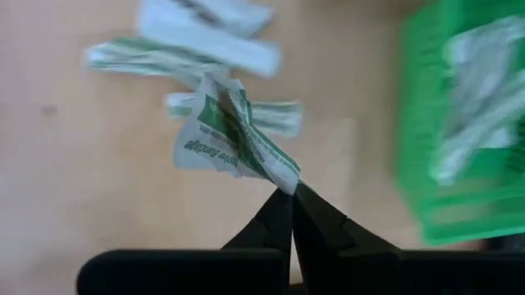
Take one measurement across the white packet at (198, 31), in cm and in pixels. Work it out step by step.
True size ≈ 8.9 cm
Opposite edges: (139, 12), (281, 59)
Size in pixels = √((281 - 139)² + (59 - 12)²) = 150 px
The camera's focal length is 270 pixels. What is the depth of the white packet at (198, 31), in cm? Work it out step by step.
Depth = focal length · true size / size in pixels = 270 · 8.9 / 150 = 16.0 cm
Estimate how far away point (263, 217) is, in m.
0.074
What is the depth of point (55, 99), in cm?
17.1
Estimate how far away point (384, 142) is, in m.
0.202
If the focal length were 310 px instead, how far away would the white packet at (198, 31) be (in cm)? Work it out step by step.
Depth = focal length · true size / size in pixels = 310 · 8.9 / 150 = 18.4 cm
